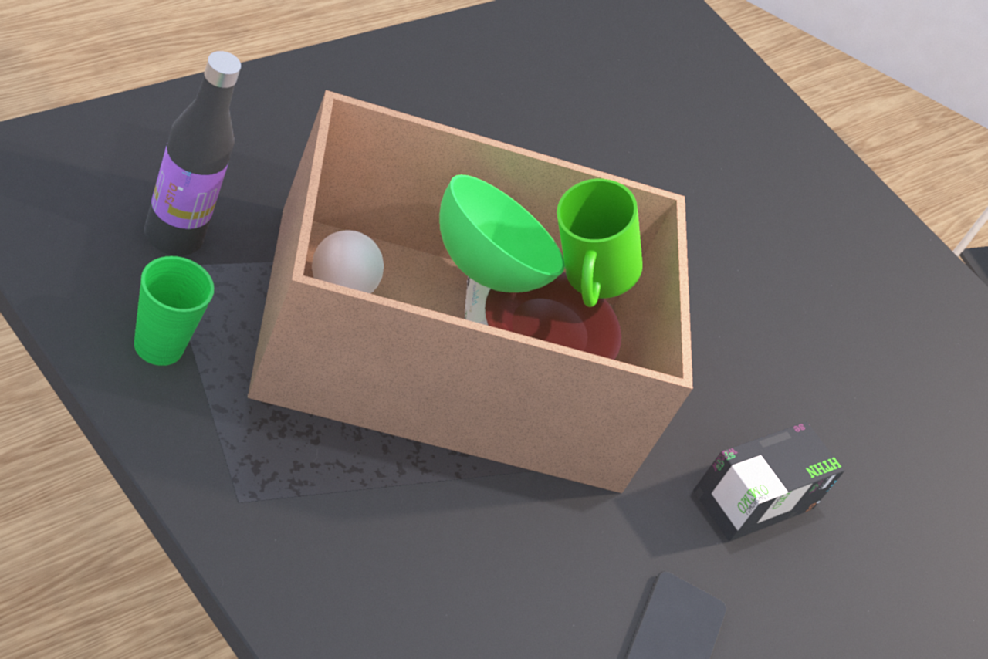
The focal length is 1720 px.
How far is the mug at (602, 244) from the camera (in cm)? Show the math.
Physical size: about 11.6 cm
Endpoints: (592, 179), (610, 297)
Size in the image = sqrt((610 - 592)^2 + (297 - 179)^2) = 119 px
Depth = focal length * physical size / size in the image = 1720 * 11.6 / 119 = 167.7 cm
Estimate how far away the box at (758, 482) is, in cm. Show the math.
Physical size: about 14.0 cm
Endpoints: (703, 504), (831, 455)
Size in the image = sqrt((831 - 703)^2 + (504 - 455)^2) = 137 px
Depth = focal length * physical size / size in the image = 1720 * 14.0 / 137 = 175.8 cm
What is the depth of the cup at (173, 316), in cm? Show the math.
Physical size: about 10.2 cm
Endpoints: (168, 364), (180, 258)
Size in the image = sqrt((180 - 168)^2 + (364 - 258)^2) = 107 px
Depth = focal length * physical size / size in the image = 1720 * 10.2 / 107 = 164.0 cm
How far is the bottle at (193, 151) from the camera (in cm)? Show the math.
Physical size: about 5.9 cm
Endpoints: (167, 143), (228, 162)
Size in the image = sqrt((228 - 167)^2 + (162 - 143)^2) = 64 px
Depth = focal length * physical size / size in the image = 1720 * 5.9 / 64 = 158.6 cm
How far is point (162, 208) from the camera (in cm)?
166.1
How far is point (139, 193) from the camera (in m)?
1.738
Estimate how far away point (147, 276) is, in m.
1.564
